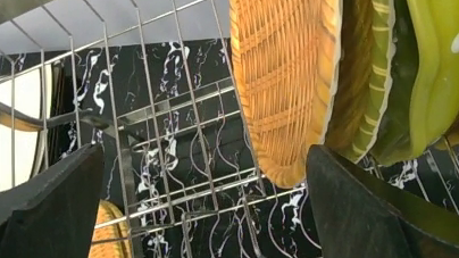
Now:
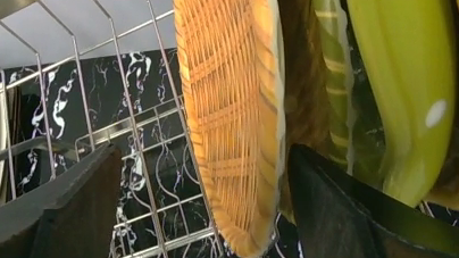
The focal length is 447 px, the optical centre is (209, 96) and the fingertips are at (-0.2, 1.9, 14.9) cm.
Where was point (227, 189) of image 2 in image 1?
[273, 139]
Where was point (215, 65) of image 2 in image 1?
[266, 34]
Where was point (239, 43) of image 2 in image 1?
[292, 10]
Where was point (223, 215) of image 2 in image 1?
[268, 161]
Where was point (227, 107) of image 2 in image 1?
[276, 69]
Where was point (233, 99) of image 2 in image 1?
[282, 61]
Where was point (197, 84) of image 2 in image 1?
[246, 54]
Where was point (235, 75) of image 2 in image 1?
[286, 39]
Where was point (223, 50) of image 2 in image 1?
[275, 20]
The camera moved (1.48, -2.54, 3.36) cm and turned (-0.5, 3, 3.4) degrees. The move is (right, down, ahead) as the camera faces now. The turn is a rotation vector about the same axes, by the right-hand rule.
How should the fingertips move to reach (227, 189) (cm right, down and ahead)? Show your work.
Match in image 1: (273, 139)
Lens distortion: small
Without the rotation = (273, 139) rotated by (0.5, -3, -3.4) degrees = (252, 132)
Shift in y = 132 - 189 = -57 px
Pixels from centre = 132 - 96 = 36 px
Depth = (focal length * move down - pixels from centre * move ahead) / shift = (447 * (-2.54) - 36 * 3.36) / (-57) = (-1135.38 - 120.96) / (-57) = -1256.34 / (-57) = 22.0 cm
Right of the camera = (x - centre x) * depth / focal length = (227 - 209) * 22.0 / 447 = 0.9 cm
Down from the camera = (y - centre y) * depth / focal length = (189 - 96) * 22.0 / 447 = 4.6 cm
From the fingertips = (right, down, depth) - fingertips = (0.9, 4.6, 22.0) - (-0.2, 1.9, 14.9) = (1.1, 2.7, 7.1) cm
Is that point where the fingertips would close? no
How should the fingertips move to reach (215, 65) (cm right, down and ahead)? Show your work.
Match in image 1: (266, 34)
Lens distortion: small
Without the rotation = (266, 34) rotated by (0.5, -3, -3.4) degrees = (239, 28)
Shift in y = 28 - 65 = -37 px
Pixels from centre = 28 - 96 = -68 px
Depth = (focal length * move down - pixels from centre * move ahead) / shift = (447 * (-2.54) - (-68) * 3.36) / (-37) = (-1135.38 - (-228.48)) / (-37) = -906.9 / (-37) = 24.5 cm
Right of the camera = (x - centre x) * depth / focal length = (215 - 209) * 24.5 / 447 = 0.3 cm
Down from the camera = (y - centre y) * depth / focal length = (65 - 96) * 24.5 / 447 = -1.7 cm
From the fingertips = (right, down, depth) - fingertips = (0.3, -1.7, 24.5) - (-0.2, 1.9, 14.9) = (0.5, -3.6, 9.6) cm
Is that point where the fingertips would close? no
